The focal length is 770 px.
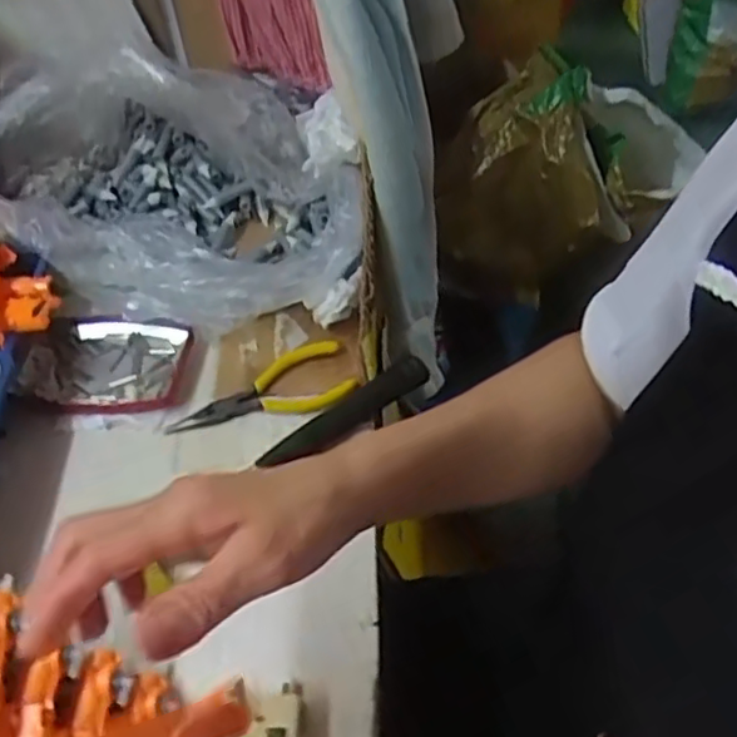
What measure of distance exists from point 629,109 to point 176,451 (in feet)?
2.580

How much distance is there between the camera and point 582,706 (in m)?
0.566

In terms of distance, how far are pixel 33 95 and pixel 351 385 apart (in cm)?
32.0

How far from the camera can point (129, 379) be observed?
0.538 m

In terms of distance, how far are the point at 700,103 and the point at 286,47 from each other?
1.464 m

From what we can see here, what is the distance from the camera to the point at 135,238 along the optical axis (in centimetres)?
55.1

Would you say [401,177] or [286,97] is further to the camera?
[286,97]

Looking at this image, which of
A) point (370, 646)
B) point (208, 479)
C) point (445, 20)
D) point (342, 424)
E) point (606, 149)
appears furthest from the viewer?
point (606, 149)

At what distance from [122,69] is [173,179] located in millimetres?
130

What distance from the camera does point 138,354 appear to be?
55.3 cm

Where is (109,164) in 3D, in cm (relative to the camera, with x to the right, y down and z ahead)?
(-21.8, -17.1, 64.4)

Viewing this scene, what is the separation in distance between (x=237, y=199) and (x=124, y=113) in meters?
0.124

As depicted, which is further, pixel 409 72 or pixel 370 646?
pixel 409 72

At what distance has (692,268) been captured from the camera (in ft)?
0.913

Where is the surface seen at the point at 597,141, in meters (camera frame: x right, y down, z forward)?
(0.288, -0.287, 0.967)

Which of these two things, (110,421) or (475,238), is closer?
(110,421)

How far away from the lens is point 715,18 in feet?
5.508

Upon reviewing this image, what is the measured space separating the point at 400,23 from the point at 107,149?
283mm

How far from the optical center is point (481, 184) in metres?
0.960

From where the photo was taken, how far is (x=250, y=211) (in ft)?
2.075

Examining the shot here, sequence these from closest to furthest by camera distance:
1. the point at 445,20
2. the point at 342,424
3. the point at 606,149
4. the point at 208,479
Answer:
the point at 208,479 → the point at 342,424 → the point at 445,20 → the point at 606,149

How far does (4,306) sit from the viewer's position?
51.7 cm

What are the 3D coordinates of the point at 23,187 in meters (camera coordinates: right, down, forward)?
(-0.280, -0.147, 0.621)
